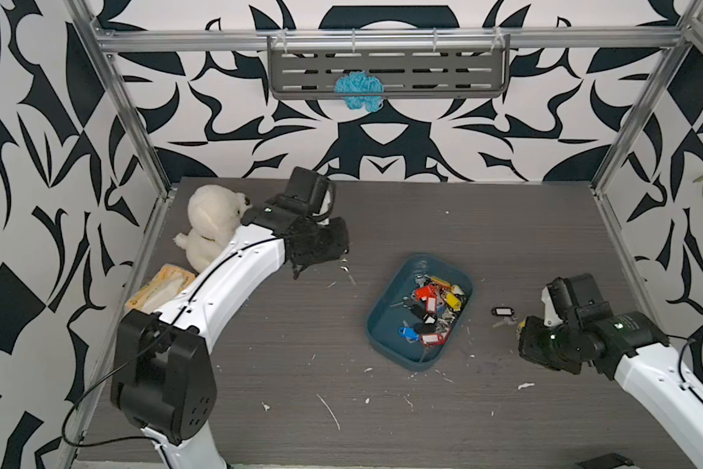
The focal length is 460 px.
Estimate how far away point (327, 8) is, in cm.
90.9
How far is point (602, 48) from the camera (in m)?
0.995
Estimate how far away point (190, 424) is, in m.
0.485
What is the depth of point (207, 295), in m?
0.508
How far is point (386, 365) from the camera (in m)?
0.918
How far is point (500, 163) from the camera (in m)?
1.224
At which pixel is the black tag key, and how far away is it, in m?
(507, 315), 0.985 m
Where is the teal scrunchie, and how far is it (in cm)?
(359, 90), 92.3 cm
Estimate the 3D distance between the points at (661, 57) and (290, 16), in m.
0.786
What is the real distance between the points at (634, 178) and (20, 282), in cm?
130.3
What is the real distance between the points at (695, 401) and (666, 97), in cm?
78.9
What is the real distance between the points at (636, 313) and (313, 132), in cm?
80.6
